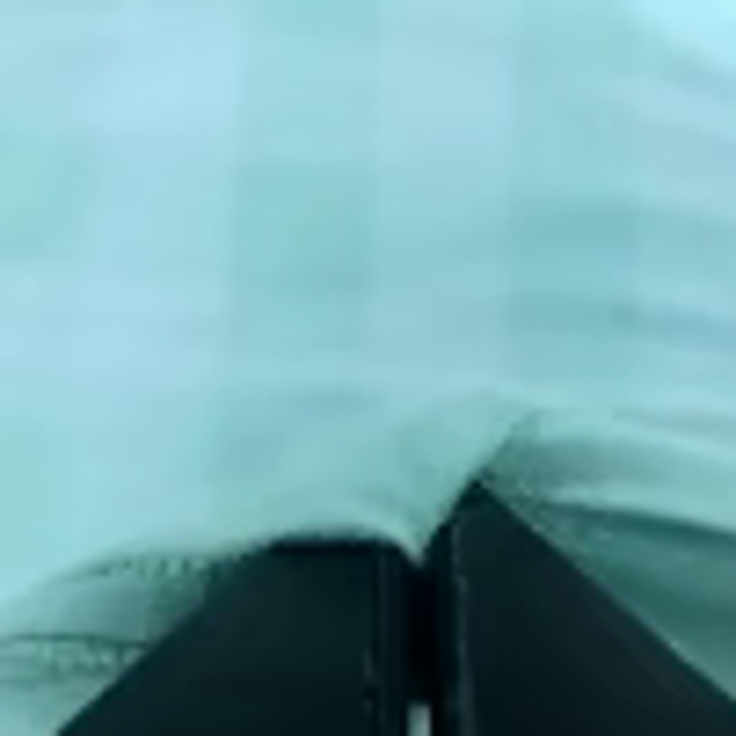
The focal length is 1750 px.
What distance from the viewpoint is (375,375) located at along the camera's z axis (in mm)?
463

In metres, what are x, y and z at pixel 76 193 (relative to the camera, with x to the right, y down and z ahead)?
(-0.076, -0.046, 0.461)

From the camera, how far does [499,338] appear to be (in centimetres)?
47.3

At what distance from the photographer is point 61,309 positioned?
45.1 centimetres

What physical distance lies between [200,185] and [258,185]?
1.6 cm

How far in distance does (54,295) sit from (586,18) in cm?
17.7

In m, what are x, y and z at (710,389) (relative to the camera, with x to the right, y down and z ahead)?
(0.095, 0.006, 0.482)

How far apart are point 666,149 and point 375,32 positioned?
0.297 ft

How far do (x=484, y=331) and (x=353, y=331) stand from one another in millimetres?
36

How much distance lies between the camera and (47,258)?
45.4cm

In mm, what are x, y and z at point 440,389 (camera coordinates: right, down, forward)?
(19, 6, 466)

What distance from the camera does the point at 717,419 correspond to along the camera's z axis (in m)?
0.480

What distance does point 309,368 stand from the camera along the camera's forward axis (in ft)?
1.506

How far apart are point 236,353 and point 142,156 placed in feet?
0.196

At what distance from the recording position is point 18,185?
458 millimetres

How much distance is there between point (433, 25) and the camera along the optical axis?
0.498m

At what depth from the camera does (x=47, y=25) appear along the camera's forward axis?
47.4 cm

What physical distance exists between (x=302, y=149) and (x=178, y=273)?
0.166 feet
